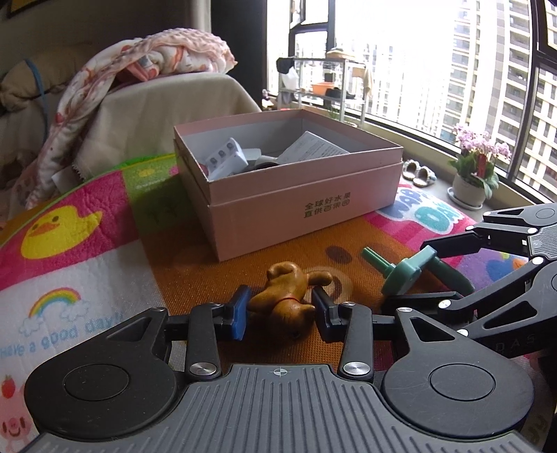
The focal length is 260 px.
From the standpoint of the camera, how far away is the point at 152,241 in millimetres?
215

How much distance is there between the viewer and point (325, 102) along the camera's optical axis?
2.363 meters

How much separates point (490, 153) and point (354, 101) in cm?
126.1

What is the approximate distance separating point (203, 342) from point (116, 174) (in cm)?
36.4

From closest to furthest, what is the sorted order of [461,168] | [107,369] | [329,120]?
[107,369] < [329,120] < [461,168]

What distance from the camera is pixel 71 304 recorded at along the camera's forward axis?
14.8 cm

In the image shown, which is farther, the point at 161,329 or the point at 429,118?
the point at 429,118

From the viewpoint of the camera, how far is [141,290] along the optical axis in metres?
0.170

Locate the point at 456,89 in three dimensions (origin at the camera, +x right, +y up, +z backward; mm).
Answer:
(1457, 1161, -1537)

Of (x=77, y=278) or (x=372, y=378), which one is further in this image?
(x=77, y=278)

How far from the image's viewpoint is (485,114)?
140.4cm

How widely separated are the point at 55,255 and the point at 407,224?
35.9 centimetres

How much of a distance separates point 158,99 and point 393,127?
2.089 metres

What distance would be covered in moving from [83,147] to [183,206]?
0.757 ft

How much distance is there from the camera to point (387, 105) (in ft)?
6.681

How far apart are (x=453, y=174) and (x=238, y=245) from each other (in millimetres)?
1932

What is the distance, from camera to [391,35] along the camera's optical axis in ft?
5.638

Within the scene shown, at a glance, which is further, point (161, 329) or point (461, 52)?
point (461, 52)

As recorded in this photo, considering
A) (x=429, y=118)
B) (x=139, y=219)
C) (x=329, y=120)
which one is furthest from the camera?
(x=429, y=118)

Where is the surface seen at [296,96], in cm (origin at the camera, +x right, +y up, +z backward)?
(19.4, 149.4, -263.9)

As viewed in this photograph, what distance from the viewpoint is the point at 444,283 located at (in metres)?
0.170

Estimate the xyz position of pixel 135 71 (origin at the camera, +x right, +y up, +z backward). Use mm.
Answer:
(-252, 279, -343)

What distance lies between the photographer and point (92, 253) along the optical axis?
198mm
